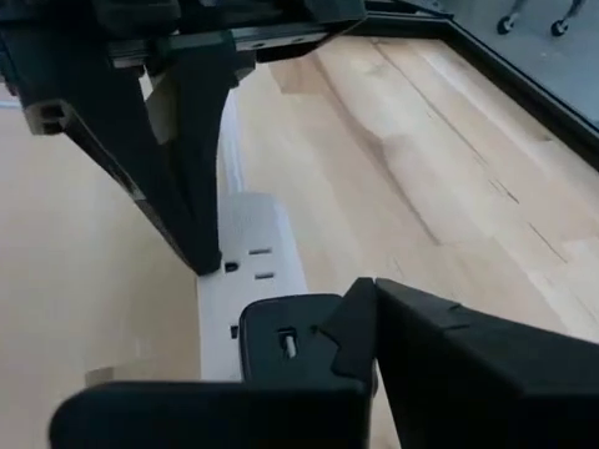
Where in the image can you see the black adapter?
[285,343]

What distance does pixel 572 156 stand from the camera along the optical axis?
0.225 m

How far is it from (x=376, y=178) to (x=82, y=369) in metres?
0.139

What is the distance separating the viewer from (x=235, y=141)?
7.74 inches

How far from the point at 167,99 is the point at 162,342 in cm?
8.0

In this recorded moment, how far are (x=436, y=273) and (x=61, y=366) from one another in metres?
0.131

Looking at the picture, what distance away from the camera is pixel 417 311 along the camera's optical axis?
0.075 m

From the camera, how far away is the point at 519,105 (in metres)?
0.257

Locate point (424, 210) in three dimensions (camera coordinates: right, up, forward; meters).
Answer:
(0.058, 0.007, 0.183)

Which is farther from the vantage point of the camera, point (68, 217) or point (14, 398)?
point (68, 217)

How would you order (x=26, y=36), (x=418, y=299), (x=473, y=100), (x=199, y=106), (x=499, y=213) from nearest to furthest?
(x=418, y=299) → (x=26, y=36) → (x=199, y=106) → (x=499, y=213) → (x=473, y=100)

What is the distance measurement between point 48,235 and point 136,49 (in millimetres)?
72

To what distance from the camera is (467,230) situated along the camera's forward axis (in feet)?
0.579

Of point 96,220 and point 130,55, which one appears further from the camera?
point 96,220

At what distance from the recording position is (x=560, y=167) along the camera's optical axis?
0.707 ft

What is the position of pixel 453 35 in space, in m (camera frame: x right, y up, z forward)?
(0.125, 0.153, 0.315)

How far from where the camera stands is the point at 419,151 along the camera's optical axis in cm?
20.9

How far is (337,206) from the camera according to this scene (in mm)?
180
